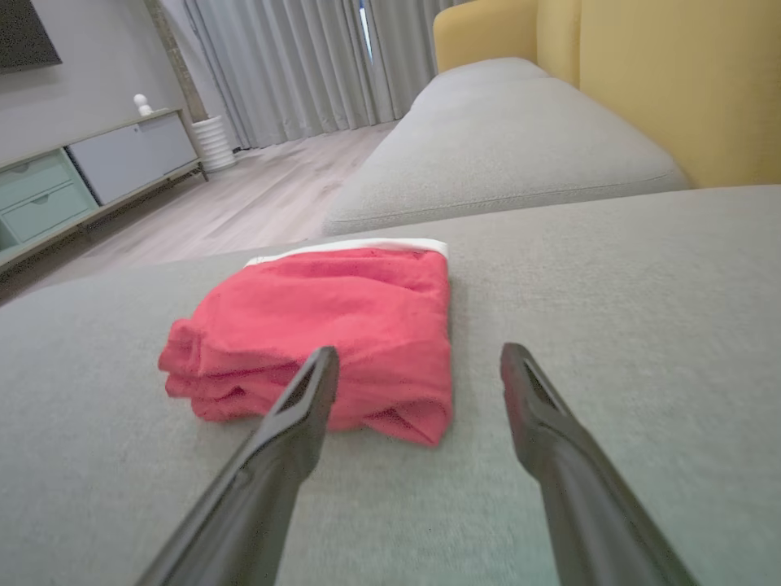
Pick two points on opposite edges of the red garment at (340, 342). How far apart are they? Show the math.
Real span ≈ 13.9 cm
Edges: (170, 333), (449, 349)
Span in pixels = √((449 − 170)² + (349 − 333)²) = 279 px
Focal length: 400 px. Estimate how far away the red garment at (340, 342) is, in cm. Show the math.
Distance from the camera = focal length × real span ÷ span in pixels = 400 × 13.9 ÷ 279 = 19.9 cm
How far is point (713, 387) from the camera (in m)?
0.185
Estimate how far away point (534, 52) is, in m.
2.289
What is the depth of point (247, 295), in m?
0.235
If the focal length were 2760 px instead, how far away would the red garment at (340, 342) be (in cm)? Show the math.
Distance from the camera = focal length × real span ÷ span in pixels = 2760 × 13.9 ÷ 279 = 137.5 cm
